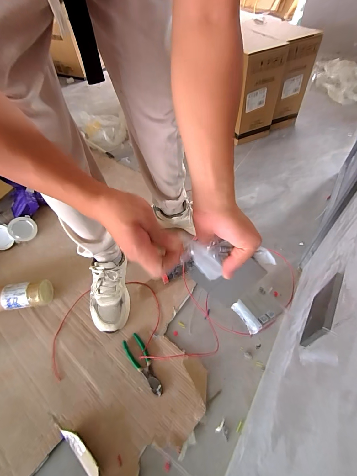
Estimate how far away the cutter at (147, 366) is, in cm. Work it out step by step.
Edge pixels: (133, 333), (162, 393)
Physical size parallel to the image plane ≈ 17.0 cm
Apparent size = √((162 − 133)² + (393 − 333)²) = 67 px
Focal length ≈ 230 px
Depth = focal length × physical size / apparent size = 230 × 17.0 / 67 = 58.4 cm
